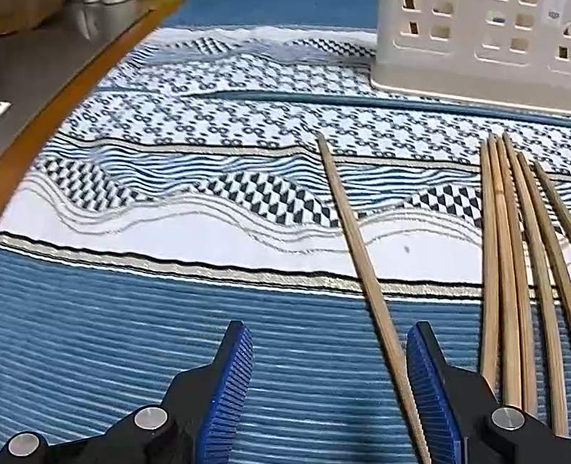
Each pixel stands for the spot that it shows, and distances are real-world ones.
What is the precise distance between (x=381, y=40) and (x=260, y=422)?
27.0 centimetres

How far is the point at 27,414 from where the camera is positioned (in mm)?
162

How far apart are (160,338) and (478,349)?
142mm

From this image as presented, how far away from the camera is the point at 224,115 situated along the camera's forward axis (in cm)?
30.2

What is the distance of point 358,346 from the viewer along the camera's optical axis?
18.3 centimetres

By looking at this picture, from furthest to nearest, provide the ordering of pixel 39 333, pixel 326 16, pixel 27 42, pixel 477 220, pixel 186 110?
pixel 27 42
pixel 326 16
pixel 186 110
pixel 477 220
pixel 39 333

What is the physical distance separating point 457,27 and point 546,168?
0.388ft

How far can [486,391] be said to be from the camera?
0.082m

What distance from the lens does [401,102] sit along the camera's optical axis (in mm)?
310

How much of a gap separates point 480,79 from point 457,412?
0.950 ft

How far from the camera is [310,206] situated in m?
0.241

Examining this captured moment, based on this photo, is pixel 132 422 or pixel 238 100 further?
pixel 238 100

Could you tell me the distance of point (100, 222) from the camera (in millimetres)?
243

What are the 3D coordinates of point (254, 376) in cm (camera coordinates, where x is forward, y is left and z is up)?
(17.6, 1.4, -6.0)

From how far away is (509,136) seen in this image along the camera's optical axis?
0.935 ft

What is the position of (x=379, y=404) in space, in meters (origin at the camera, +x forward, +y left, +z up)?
(0.164, -0.036, -0.069)

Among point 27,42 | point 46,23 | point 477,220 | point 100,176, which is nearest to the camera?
point 477,220

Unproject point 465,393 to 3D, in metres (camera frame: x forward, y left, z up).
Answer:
(0.081, -0.036, -0.034)

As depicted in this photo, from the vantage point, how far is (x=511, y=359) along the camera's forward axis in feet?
0.540

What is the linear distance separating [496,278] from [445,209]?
5.6 centimetres

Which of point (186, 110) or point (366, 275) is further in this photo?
point (186, 110)

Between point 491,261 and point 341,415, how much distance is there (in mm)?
108

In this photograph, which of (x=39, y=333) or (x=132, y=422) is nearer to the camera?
(x=132, y=422)
